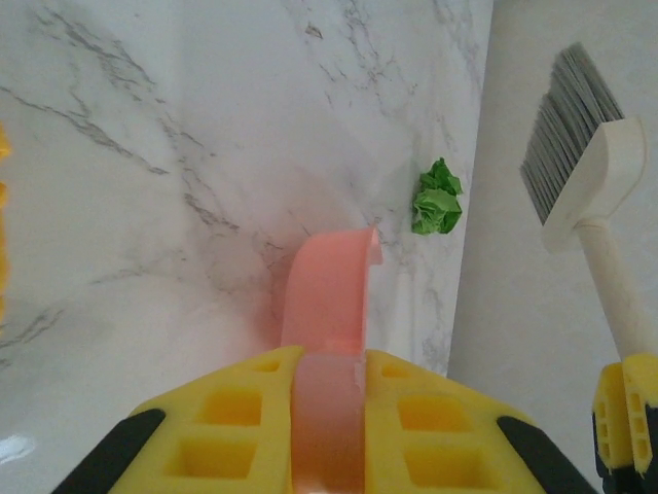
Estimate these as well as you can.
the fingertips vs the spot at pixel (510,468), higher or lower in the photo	higher
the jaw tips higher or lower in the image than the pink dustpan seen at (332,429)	higher
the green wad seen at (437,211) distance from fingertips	267mm
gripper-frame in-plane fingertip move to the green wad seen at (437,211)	right: 87mm, down: 70mm
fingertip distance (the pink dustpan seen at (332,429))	25mm
